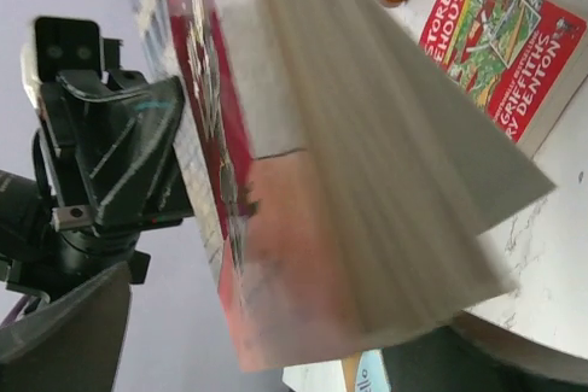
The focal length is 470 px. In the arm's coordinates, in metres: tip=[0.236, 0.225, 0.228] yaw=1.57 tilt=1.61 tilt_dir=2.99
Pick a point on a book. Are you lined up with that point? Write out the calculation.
Book: pixel (519, 52)
Where the gripper would land if lowered straight down: (252, 277)
Offset right in the picture ~ 0.033 m
Offset up in the picture ~ 0.214 m
Picture right, in the arm's axes = (cos(yaw), sin(yaw)) = (cos(1.57), sin(1.57)) = (0.001, 1.000)
Picture up, in the arm's axes = (-sin(yaw), cos(yaw)) = (-1.000, 0.001)
Move = offset right * picture right + offset up * picture up = 0.033 * (0.001, 1.000) + 0.214 * (-1.000, 0.001) = (-0.214, 0.033) m
Goal = tip + move = (0.236, 0.225) + (-0.214, 0.033) = (0.022, 0.258) m
Distance to move = sqrt((-0.214)**2 + 0.033**2) = 0.217 m
Lined up (within 0.02 m)? 0.217 >= 0.02, so no
